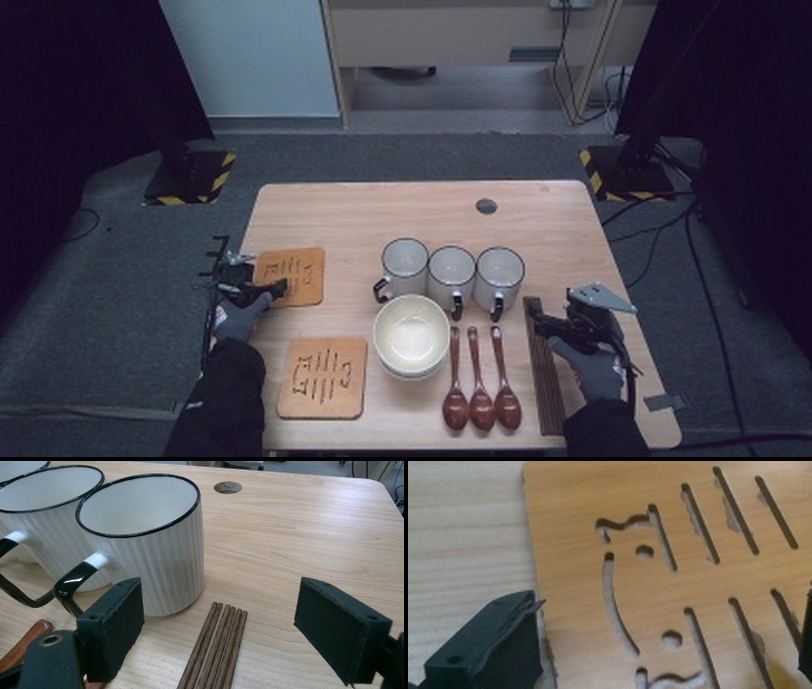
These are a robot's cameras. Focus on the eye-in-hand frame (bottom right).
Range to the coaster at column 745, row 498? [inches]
5 inches
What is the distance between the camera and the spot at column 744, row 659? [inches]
4 inches
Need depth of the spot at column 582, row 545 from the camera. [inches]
5 inches
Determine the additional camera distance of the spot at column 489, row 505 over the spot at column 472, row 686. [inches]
3 inches
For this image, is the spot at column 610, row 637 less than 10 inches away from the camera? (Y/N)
Y
